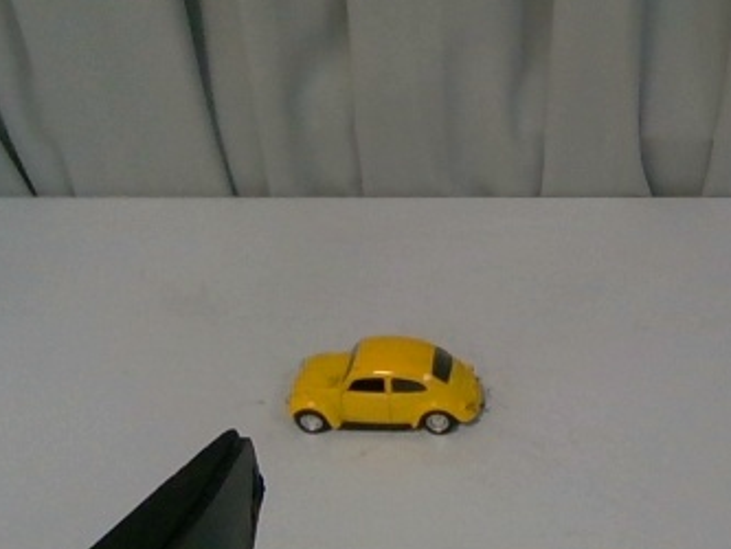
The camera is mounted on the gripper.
Question: Along the viewing direction, how far away is the point at x=637, y=174? Round it.
Answer: Close to 0.62 m.

Question: hey which is further back, the point at x=222, y=446 or the point at x=165, y=363
Answer: The farther one is the point at x=165, y=363.

Question: Compute the norm of the vector from the point at x=222, y=446 to the point at x=165, y=363. Round it.
Answer: Looks like 0.47 m.

Question: The point at x=455, y=541 — depth? Round it.
Answer: The point at x=455, y=541 sits about 0.42 m away.

Question: How far away from the viewer does the point at x=91, y=354 sit? Round it.
Answer: 0.57 m from the camera.

Question: depth from camera for the point at x=198, y=104
Round it.
Answer: Somewhere near 0.65 m.

